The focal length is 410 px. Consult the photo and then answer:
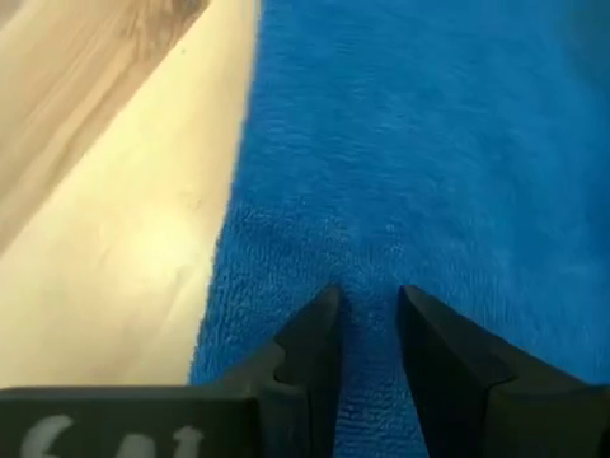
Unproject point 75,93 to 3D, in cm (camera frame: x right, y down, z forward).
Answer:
(-6.3, -3.7, 11.7)

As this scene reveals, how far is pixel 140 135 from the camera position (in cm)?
11.5

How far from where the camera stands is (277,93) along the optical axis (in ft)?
0.387

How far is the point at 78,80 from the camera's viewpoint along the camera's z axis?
11.8cm

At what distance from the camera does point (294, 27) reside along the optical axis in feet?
0.405

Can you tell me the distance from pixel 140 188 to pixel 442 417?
9.1 cm

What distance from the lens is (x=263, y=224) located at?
109 mm

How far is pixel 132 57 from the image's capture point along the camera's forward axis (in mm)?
121

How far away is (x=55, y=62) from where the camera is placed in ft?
0.389

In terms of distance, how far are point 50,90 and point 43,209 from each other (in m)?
0.034

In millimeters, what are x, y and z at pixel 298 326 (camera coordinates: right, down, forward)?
(-1, 19, 80)

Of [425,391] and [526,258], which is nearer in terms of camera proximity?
[425,391]

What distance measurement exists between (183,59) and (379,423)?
0.113m

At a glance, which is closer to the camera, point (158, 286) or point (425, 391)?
point (425, 391)

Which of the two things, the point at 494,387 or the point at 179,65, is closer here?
the point at 494,387

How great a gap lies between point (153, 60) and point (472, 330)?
0.111 meters

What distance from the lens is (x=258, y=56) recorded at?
0.395ft

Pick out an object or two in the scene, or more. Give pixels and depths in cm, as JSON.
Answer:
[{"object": "blue towel", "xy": [465, 191], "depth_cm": 11.4}, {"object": "light wooden table", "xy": [73, 229], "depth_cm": 10.8}]
